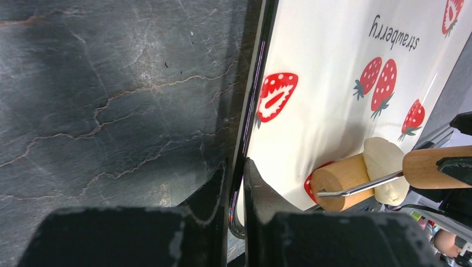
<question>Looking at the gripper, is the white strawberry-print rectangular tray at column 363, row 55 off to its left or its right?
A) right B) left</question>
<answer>A</answer>
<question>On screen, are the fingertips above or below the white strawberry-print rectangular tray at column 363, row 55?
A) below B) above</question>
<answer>A</answer>
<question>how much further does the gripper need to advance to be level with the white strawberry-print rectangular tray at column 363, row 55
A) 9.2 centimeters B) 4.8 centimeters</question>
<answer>A</answer>
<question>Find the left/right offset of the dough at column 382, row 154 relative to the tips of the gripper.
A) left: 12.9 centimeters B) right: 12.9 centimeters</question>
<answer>B</answer>
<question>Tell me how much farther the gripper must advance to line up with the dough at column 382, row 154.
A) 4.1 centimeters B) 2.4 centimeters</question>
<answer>A</answer>
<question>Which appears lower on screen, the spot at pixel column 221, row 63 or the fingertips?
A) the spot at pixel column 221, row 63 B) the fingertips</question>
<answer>B</answer>
